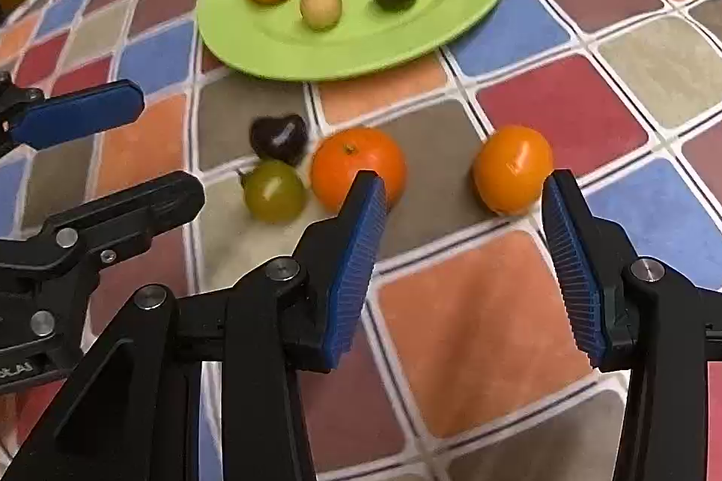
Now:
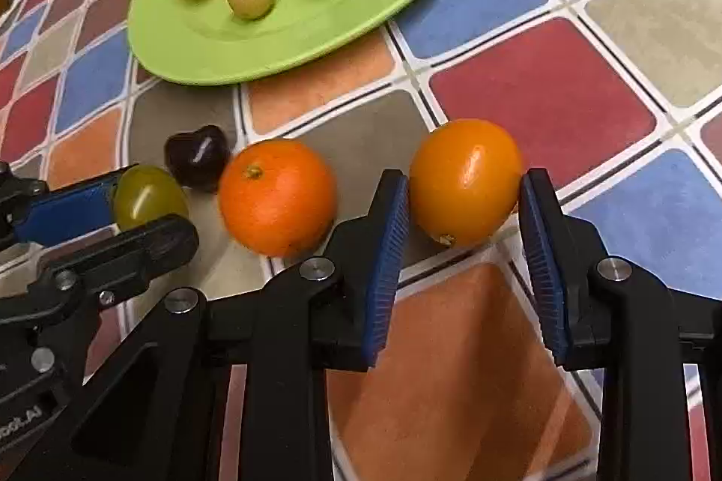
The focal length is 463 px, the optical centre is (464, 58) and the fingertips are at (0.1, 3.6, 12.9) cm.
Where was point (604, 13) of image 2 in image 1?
[613, 54]
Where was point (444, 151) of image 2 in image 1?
[503, 139]
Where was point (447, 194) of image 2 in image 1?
[505, 169]
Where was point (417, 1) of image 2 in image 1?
[466, 32]
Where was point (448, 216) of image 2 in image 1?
[505, 191]
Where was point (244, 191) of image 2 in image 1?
[341, 163]
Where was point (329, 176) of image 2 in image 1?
[402, 158]
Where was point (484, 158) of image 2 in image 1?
[532, 146]
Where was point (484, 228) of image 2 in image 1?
[526, 203]
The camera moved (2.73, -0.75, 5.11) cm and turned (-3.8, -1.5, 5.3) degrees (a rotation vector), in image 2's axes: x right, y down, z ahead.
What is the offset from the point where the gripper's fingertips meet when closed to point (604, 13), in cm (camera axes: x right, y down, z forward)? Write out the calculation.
Match in image 1: (613, 54)
Lens distortion: small
Corrected for the turn = (613, 54) rotated by (3.8, 1.5, -5.3) degrees = (625, 9)
Parallax in x = 625 - 604 = 21 px
Pixels from centre = 625 - 464 = 161 px
Depth = (focal length * move right - pixels from centre * move ahead) / parallax = (463 * 2.73 - 161 * 5.11) / 21 = (1263.99 - 822.71) / 21 = 441.28 / 21 = 21.0 cm
Right of the camera ~ 6.6 cm
Down from the camera ~ -2.1 cm
Offset = (right, down, depth) - fingertips = (6.6, -2.1, 21.0) - (0.1, 3.6, 12.9) = (6.5, -5.7, 8.1) cm
Would the fingertips close on that exact spot? no
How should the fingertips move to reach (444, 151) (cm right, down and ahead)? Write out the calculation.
Match in image 1: (503, 139)
Lens distortion: small
Corrected for the turn = (503, 139) rotated by (3.8, 1.5, -5.3) degrees = (521, 103)
Parallax in x = 521 - 444 = 77 px
Pixels from centre = 521 - 464 = 57 px
Depth = (focal length * move right - pixels from centre * move ahead) / parallax = (463 * 2.73 - 57 * 5.11) / 77 = (1263.99 - 291.27) / 77 = 972.72 / 77 = 12.6 cm
Right of the camera = (x - centre x) * depth / focal length = (444 - 464) * 12.6 / 463 = -0.5 cm
Down from the camera = (y - centre y) * depth / focal length = (151 - 58) * 12.6 / 463 = 2.5 cm
Offset = (right, down, depth) - fingertips = (-0.5, 2.5, 12.6) - (0.1, 3.6, 12.9) = (-0.6, -1.1, -0.3) cm
Would the fingertips close on that exact spot? maybe
